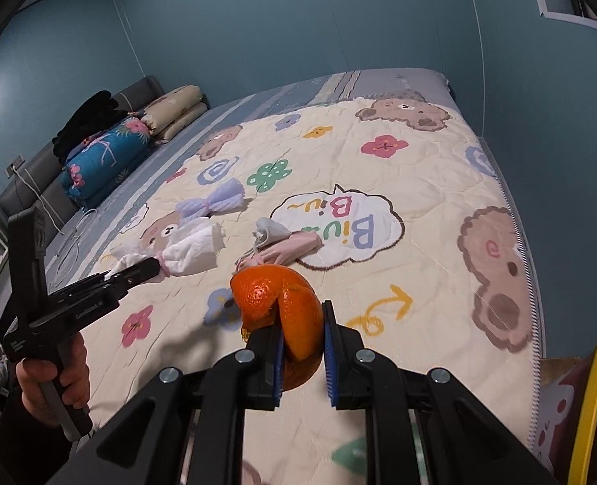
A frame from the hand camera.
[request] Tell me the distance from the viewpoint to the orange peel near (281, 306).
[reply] 9.9 centimetres
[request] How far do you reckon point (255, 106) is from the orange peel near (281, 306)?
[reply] 135.5 centimetres
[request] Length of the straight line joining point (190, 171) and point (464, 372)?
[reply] 73.9 centimetres
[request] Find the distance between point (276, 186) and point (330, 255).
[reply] 20.0 centimetres
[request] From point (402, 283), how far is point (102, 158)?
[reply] 152.9 centimetres
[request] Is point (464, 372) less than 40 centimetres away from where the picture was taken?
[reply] yes
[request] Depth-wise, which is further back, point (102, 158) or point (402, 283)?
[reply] point (102, 158)
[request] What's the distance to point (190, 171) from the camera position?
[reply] 64.8 centimetres
